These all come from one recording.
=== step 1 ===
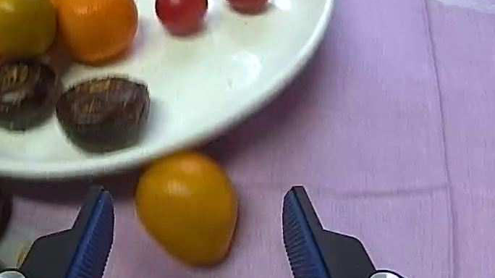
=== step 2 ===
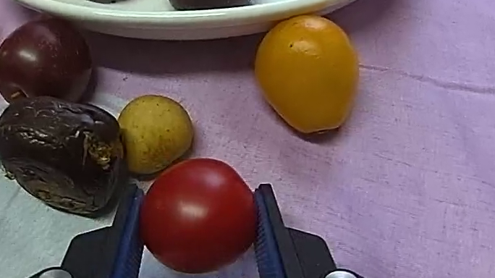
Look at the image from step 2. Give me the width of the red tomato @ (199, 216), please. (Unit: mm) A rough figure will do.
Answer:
29
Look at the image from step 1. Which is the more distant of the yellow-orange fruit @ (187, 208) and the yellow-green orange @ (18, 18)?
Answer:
yellow-green orange
